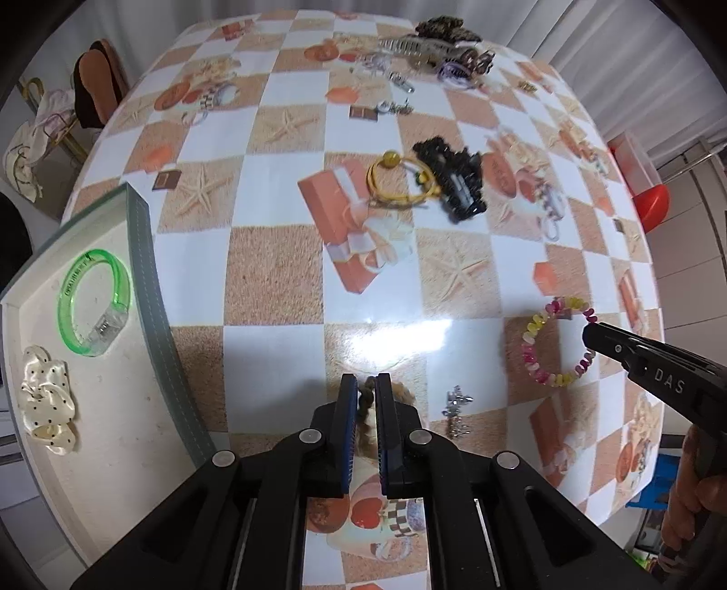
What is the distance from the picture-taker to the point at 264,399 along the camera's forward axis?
155mm

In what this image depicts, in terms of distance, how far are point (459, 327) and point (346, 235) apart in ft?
0.324

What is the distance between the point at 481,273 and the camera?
0.640ft

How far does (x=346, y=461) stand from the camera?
0.071 m

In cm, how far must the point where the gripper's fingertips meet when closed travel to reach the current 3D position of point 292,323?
6.3

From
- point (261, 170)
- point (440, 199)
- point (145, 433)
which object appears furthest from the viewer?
point (440, 199)

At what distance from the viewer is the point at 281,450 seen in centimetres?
6.8

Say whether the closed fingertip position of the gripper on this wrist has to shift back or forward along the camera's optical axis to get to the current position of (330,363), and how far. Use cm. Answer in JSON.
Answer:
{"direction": "forward", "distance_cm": 3.5}

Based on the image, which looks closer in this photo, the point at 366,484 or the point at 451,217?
the point at 366,484

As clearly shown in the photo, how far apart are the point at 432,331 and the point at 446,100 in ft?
0.822

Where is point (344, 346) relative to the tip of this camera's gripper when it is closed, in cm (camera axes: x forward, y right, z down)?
(3.9, -1.3, -1.2)

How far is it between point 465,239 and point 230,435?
0.698 ft

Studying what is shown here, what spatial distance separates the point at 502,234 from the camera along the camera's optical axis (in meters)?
0.206

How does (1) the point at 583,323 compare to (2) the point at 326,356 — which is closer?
(2) the point at 326,356

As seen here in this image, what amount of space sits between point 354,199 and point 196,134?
16.2 centimetres

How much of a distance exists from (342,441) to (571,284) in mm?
251

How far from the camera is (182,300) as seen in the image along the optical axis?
15.5 centimetres

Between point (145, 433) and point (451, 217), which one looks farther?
point (451, 217)

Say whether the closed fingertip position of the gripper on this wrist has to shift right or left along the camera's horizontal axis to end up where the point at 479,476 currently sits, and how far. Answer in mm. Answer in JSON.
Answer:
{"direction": "right", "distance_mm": 31}

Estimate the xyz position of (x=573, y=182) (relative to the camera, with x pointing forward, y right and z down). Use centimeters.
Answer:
(24.6, 25.1, -15.5)

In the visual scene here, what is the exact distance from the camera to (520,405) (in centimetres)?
18.2

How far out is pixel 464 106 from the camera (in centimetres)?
23.5

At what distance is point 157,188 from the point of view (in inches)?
6.39

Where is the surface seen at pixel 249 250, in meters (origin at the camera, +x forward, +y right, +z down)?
(0.169, -0.076, -0.039)

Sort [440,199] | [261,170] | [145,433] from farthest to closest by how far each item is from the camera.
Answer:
[440,199] > [261,170] > [145,433]

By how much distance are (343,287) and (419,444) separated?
120 millimetres

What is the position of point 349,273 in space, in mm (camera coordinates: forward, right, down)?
(178, -11, -23)
